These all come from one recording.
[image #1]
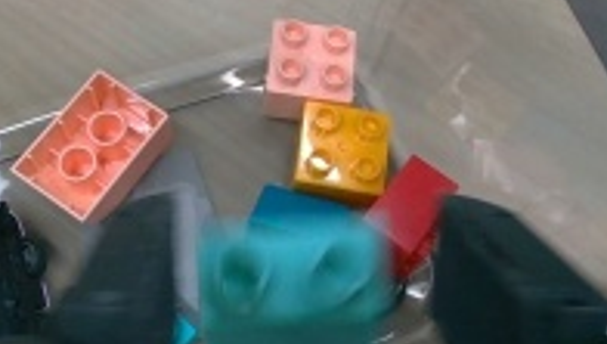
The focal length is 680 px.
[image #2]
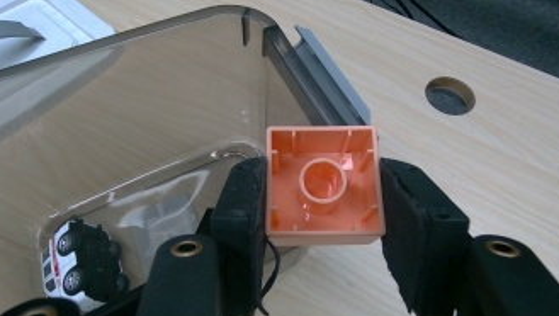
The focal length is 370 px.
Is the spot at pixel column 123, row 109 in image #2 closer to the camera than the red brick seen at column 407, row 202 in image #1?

No

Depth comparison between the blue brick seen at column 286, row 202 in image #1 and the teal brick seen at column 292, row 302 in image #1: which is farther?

The blue brick

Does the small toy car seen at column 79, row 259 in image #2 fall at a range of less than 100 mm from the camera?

No

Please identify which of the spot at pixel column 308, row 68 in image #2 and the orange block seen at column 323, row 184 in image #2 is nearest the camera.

The orange block seen at column 323, row 184 in image #2

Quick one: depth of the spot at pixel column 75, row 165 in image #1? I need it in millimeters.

Roughly 228 mm

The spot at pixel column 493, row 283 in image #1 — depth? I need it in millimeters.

Roughly 80 mm

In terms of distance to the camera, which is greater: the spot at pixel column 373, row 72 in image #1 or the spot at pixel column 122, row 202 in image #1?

The spot at pixel column 373, row 72 in image #1

